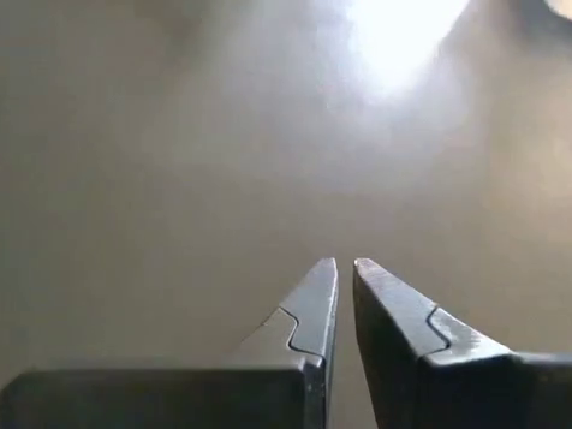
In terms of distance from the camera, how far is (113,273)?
18.7 centimetres

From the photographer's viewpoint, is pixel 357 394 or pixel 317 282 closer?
pixel 317 282

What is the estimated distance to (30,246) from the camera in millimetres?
185

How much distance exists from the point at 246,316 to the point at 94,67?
0.571ft

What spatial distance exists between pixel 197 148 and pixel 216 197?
0.113ft

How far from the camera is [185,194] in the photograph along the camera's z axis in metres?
0.215

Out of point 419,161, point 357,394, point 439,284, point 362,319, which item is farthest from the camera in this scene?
point 419,161

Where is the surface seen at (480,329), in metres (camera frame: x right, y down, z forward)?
(0.111, 0.066, 0.214)

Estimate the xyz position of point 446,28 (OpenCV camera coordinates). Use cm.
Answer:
(15.2, -17.7, 35.8)

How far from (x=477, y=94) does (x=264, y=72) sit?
0.184 m

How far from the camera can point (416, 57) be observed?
0.324 meters

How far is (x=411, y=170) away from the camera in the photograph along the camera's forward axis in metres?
0.261

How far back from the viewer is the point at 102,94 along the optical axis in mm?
233

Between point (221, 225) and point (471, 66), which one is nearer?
point (221, 225)

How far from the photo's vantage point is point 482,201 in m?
0.262

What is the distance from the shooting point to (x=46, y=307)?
175mm

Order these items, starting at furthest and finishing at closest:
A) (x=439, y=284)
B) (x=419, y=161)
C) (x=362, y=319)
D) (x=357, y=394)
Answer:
(x=419, y=161)
(x=439, y=284)
(x=357, y=394)
(x=362, y=319)

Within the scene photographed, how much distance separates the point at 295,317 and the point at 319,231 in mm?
152

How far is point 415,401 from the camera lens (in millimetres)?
64

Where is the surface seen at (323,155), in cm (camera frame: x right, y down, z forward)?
(2.5, -3.8, 24.9)

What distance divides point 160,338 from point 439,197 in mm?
188

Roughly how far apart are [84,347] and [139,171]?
9.2 centimetres
